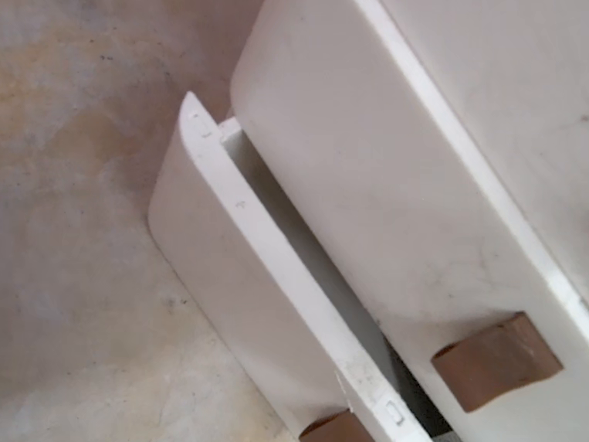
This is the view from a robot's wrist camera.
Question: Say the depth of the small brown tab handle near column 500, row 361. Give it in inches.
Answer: 6.3 in

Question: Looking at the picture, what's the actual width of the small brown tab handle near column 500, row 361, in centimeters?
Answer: 2.0 cm

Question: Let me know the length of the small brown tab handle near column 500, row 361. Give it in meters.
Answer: 0.034 m

